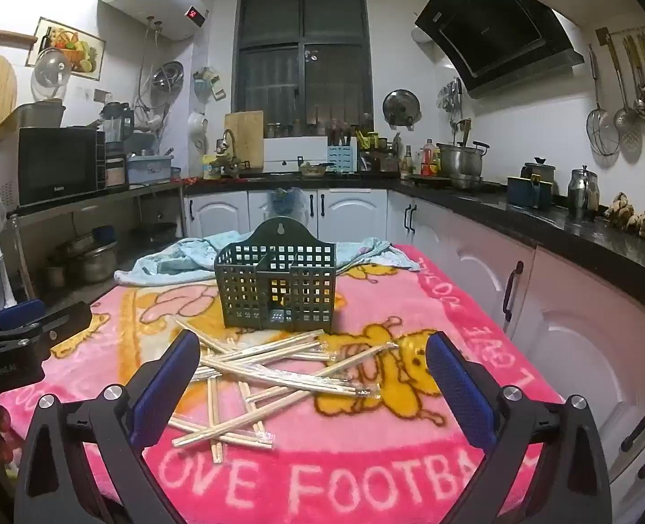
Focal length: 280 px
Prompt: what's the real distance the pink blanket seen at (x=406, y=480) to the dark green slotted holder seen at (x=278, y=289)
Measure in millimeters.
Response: 311 millimeters

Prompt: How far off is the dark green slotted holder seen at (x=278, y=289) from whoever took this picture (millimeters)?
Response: 410 millimeters

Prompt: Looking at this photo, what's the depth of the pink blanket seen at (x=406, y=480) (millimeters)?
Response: 175 millimeters

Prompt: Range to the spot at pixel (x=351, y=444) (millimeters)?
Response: 221 millimeters

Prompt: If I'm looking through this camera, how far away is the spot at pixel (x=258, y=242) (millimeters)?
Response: 441 millimeters

